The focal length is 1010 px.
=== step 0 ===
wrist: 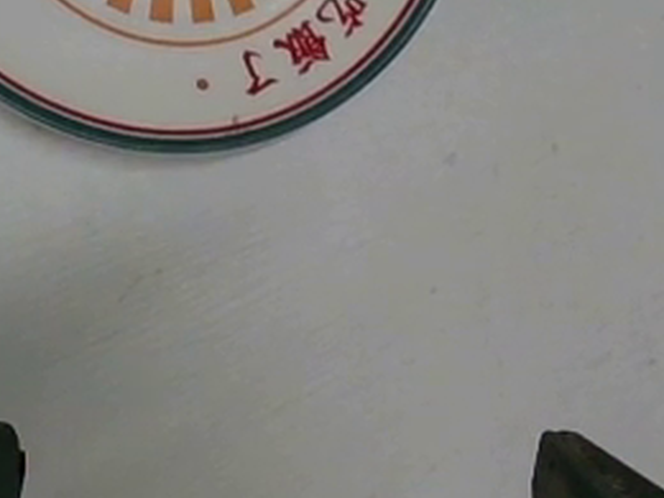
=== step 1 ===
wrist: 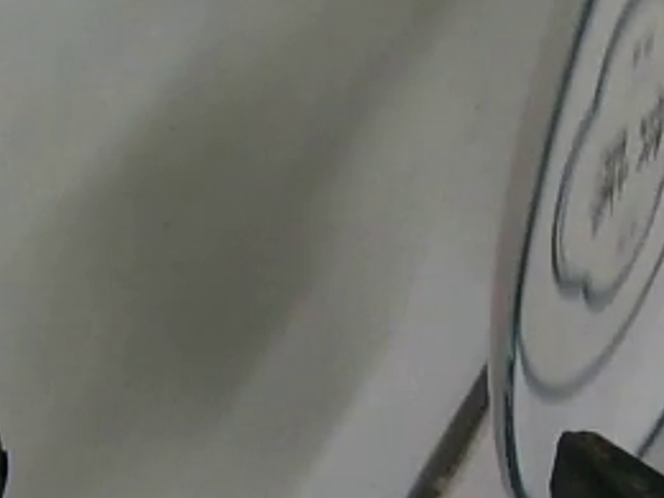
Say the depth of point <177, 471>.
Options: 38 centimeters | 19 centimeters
38 centimeters
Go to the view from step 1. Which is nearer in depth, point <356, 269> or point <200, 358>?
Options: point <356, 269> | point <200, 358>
point <200, 358>
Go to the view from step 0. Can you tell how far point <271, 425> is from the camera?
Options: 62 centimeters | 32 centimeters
32 centimeters
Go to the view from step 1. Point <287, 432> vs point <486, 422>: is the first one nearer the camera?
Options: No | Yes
Yes
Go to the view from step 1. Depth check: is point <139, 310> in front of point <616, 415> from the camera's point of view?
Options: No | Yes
No
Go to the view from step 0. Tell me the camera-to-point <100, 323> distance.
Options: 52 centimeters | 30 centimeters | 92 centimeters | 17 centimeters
30 centimeters
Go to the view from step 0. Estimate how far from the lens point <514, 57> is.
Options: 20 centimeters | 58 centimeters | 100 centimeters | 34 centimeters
34 centimeters
